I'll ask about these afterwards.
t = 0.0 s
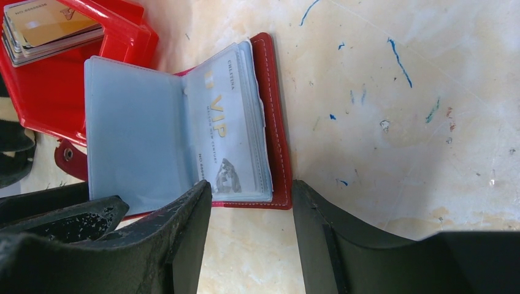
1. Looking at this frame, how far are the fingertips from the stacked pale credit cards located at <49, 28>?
22.4 cm
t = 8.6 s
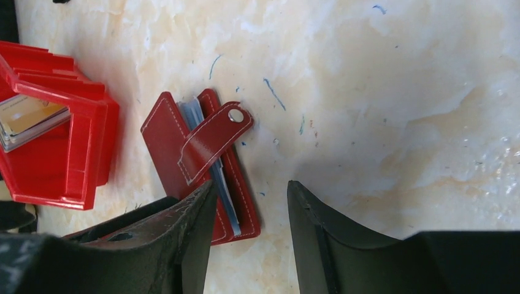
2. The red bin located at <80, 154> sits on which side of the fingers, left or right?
left
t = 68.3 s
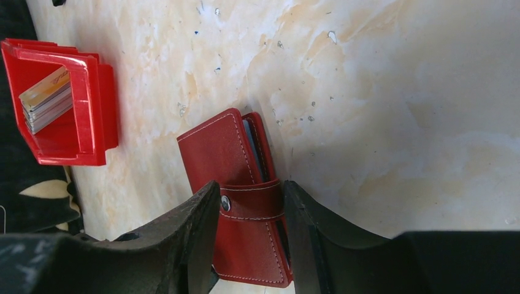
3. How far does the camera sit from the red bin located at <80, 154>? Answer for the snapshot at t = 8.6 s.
24.9 cm
